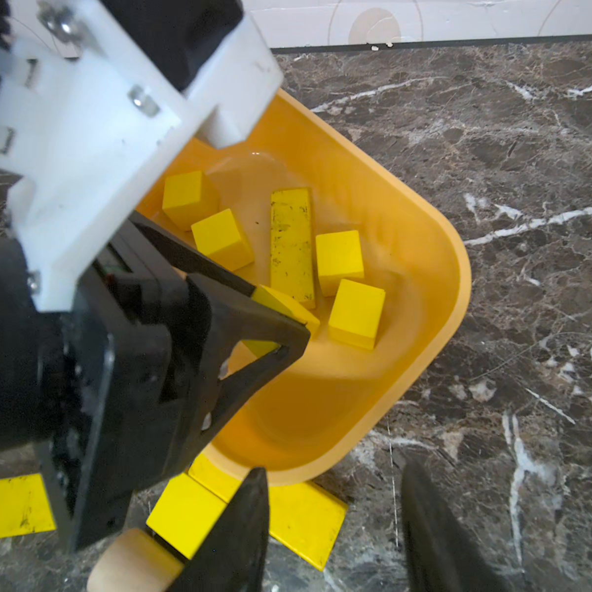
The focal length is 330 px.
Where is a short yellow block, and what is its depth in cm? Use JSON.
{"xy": [353, 319], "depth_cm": 19.9}
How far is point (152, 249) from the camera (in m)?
0.113
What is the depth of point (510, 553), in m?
0.178
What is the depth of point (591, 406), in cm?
20.0
